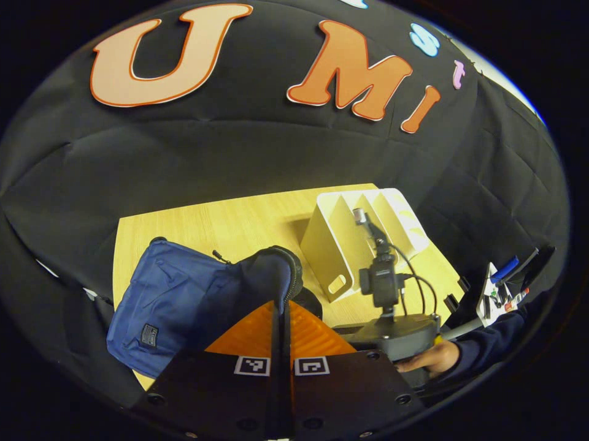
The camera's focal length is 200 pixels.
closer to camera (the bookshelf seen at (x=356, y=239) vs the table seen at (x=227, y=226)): bookshelf
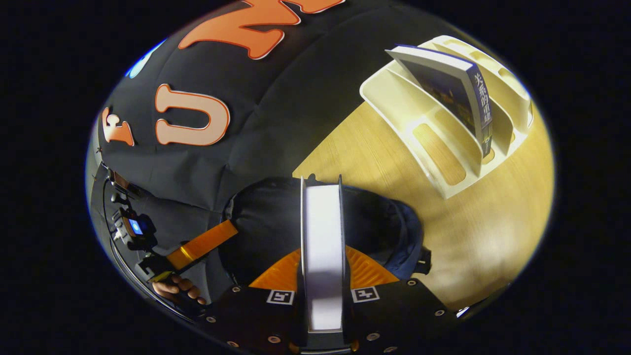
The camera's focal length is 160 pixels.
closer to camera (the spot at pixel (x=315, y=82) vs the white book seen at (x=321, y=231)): white book seen at (x=321, y=231)
